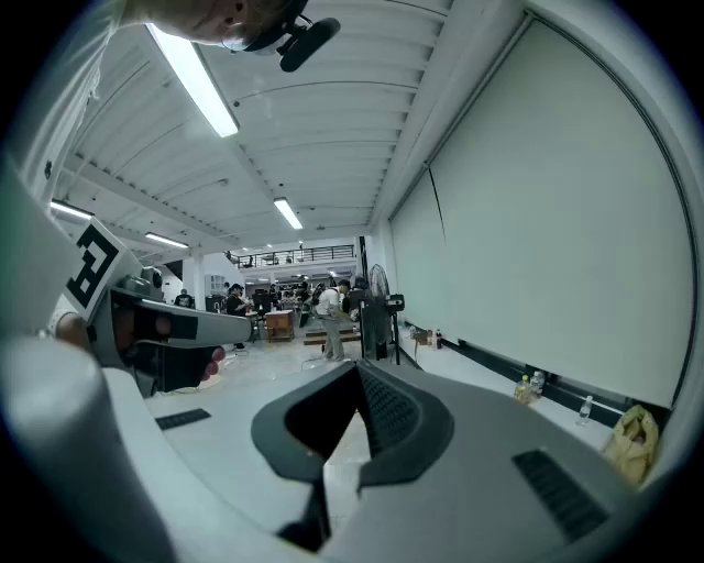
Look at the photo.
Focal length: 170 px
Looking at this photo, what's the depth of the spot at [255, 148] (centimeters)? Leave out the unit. 148.8
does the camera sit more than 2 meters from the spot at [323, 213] Yes.
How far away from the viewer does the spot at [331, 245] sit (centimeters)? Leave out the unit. 459.3
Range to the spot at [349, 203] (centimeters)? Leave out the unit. 324.6
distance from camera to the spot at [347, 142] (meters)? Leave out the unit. 1.677
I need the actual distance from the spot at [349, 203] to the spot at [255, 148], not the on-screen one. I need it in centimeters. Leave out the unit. 204.2
